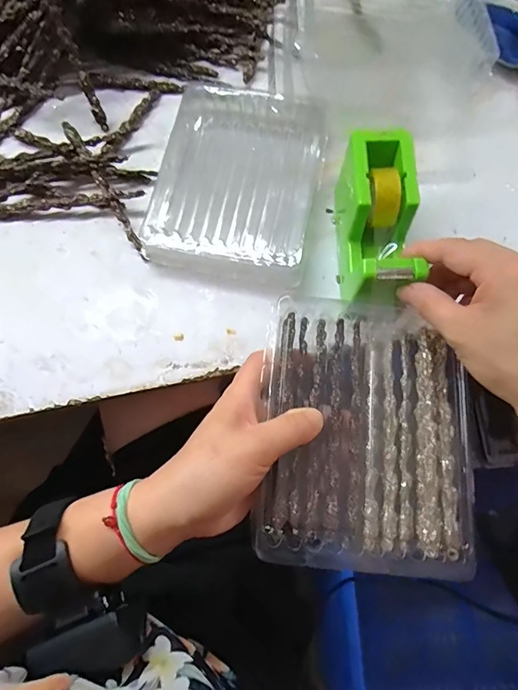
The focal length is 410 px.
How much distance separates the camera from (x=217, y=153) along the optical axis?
1.319 ft

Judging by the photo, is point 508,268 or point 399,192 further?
point 399,192

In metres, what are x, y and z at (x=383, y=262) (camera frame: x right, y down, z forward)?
(0.091, -0.060, 0.296)

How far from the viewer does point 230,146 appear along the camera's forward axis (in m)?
0.405

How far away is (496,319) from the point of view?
239 millimetres

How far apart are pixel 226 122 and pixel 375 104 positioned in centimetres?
14.9

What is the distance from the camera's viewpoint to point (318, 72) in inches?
16.12

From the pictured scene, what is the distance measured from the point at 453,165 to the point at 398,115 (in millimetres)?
73

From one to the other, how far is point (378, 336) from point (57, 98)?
1.330ft

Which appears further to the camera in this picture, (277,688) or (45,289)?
(277,688)

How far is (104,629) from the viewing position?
0.244 metres

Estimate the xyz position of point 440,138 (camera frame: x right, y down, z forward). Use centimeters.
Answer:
(17.6, -20.1, 39.5)

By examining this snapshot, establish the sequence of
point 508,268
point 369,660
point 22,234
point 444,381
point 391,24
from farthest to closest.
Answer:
point 369,660 > point 391,24 > point 22,234 > point 444,381 > point 508,268

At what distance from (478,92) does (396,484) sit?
1.285 feet

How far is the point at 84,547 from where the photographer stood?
0.803 feet

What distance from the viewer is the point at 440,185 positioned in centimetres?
38.9

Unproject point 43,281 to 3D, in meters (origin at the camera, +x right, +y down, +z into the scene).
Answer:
(-0.195, -0.058, 0.366)

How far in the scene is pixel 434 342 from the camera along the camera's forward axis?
1.011 feet

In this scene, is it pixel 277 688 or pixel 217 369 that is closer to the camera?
pixel 217 369

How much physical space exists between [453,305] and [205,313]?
198 mm

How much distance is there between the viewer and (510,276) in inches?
9.39

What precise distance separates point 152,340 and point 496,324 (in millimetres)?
258

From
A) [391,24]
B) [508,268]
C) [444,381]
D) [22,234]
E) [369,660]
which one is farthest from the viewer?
[369,660]
